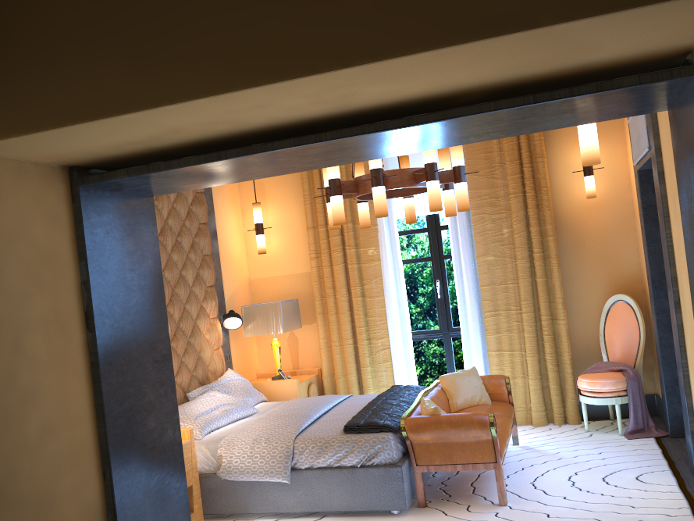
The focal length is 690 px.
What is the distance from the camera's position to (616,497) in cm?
430

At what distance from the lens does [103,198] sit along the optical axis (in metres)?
3.16

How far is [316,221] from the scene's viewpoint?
277 inches

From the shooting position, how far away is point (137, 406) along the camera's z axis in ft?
10.5

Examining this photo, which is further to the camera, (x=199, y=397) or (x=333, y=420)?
(x=199, y=397)

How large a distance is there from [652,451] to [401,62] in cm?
425

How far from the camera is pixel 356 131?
2.64 m

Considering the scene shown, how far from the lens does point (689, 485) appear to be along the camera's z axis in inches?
173

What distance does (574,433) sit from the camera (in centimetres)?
593

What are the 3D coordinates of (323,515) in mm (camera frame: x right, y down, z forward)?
(-157, 1718, 4638)

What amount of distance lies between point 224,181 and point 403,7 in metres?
1.56

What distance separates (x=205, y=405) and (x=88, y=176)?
2940 mm

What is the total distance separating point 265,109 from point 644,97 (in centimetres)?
139

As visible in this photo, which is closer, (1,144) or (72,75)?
(72,75)

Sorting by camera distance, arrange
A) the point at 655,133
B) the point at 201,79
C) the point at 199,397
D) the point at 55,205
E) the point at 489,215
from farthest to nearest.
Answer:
the point at 489,215 → the point at 199,397 → the point at 655,133 → the point at 55,205 → the point at 201,79

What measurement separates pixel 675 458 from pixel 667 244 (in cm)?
164

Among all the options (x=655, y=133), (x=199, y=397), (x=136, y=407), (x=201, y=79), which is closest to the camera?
(x=201, y=79)

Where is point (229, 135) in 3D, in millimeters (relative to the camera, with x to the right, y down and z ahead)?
(-467, -498, 2778)

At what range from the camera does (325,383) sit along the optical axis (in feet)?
22.9

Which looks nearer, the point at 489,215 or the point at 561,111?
the point at 561,111

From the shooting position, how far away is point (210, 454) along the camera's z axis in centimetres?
484

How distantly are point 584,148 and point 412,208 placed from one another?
2.21 metres

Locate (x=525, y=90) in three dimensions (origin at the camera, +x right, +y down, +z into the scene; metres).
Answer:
(0.67, -0.64, 2.61)
